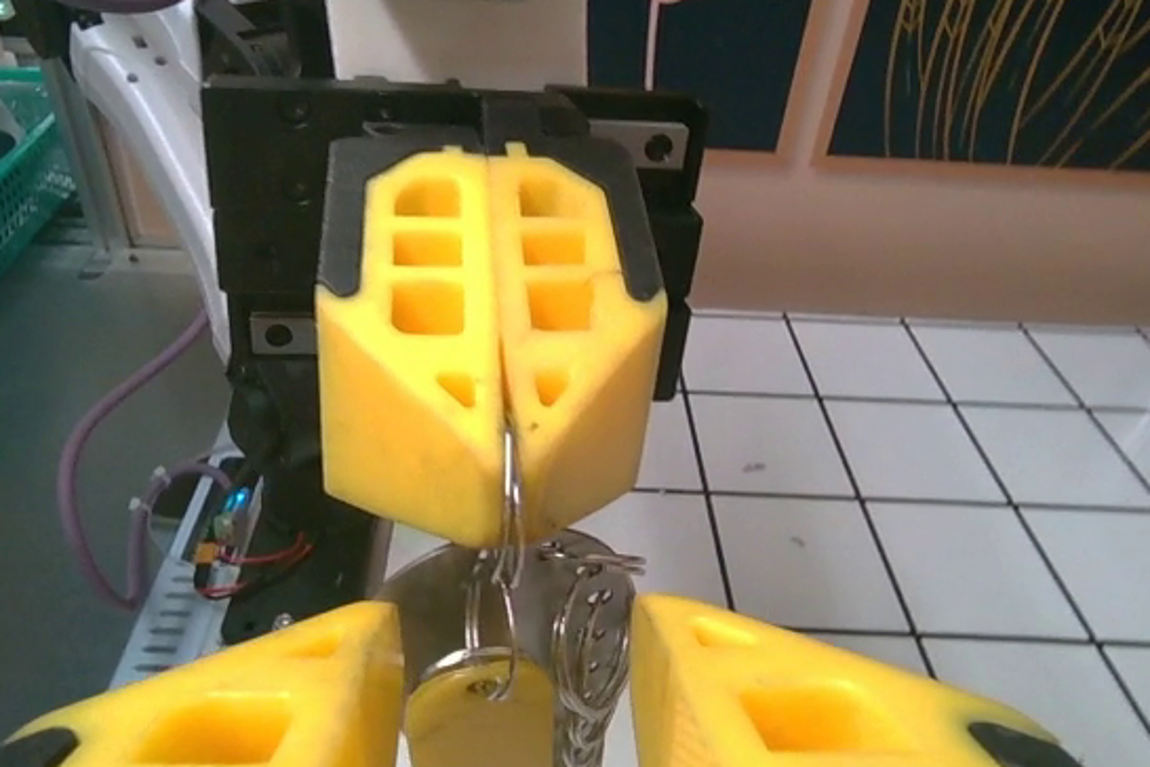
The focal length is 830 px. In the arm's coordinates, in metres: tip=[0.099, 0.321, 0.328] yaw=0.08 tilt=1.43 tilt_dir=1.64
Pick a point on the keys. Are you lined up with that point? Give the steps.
Keys: pixel (592, 694)
Going straight down, the gripper lands: below the picture
Offset right in the picture ≈ 0.015 m
Offset up in the picture ≈ 0.018 m
Picture right, in the arm's axes = (cos(yaw), sin(yaw)) = (cos(0.08), sin(0.08)) = (0.997, 0.080)
Picture up, in the arm's axes = (-sin(yaw), cos(yaw)) = (-0.080, 0.997)
Move = offset right × picture right + offset up × picture up = 0.015 × (0.997, 0.080) + 0.018 × (-0.080, 0.997) = (0.014, 0.019) m
Goal = tip + move = (0.099, 0.321) + (0.014, 0.019) = (0.113, 0.340) m
Distance to move = √(0.014² + 0.019²) = 0.024 m
Lined up (within 0.02 m)? 0.024 ≥ 0.02, so no
